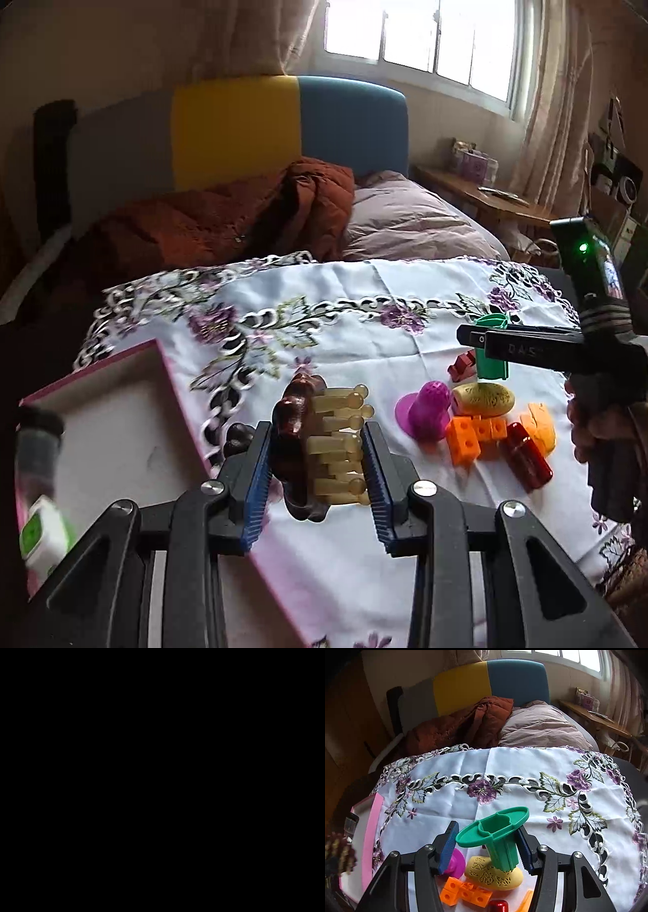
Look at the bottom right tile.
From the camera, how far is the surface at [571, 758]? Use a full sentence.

The surface at [571, 758] appears at a camera distance of 26 cm.

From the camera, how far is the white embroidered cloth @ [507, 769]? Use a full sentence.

The white embroidered cloth @ [507, 769] appears at a camera distance of 26 cm.

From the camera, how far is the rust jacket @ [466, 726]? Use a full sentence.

The rust jacket @ [466, 726] appears at a camera distance of 49 cm.

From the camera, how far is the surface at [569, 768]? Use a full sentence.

The surface at [569, 768] appears at a camera distance of 24 cm.

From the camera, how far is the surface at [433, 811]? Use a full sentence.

The surface at [433, 811] appears at a camera distance of 22 cm.

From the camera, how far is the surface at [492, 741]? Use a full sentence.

The surface at [492, 741] appears at a camera distance of 47 cm.

